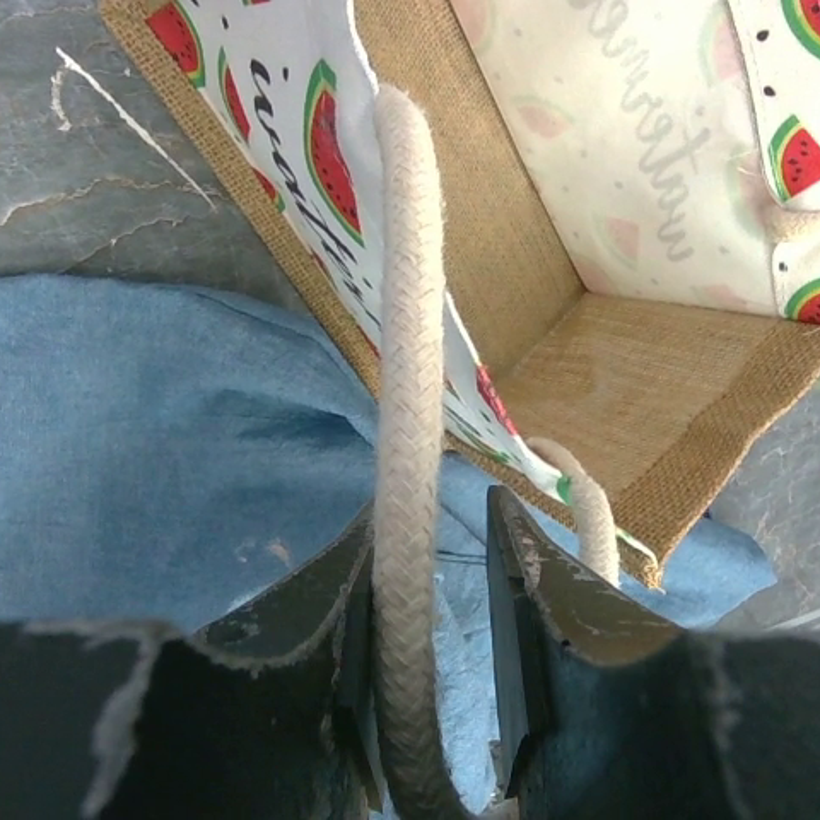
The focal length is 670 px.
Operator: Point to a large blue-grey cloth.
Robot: (101, 446)
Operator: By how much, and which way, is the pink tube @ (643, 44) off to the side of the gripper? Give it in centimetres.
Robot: I can't answer that: there isn't a pink tube in the photo.
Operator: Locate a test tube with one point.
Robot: I don't see the test tube anywhere in the frame.
